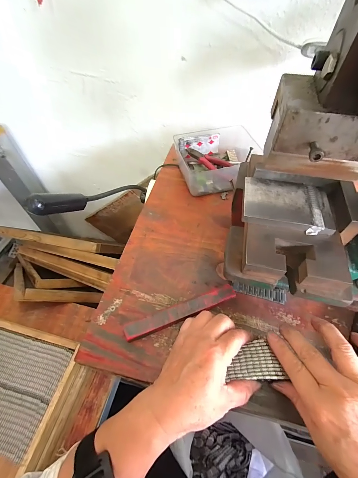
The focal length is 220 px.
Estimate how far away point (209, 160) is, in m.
0.442
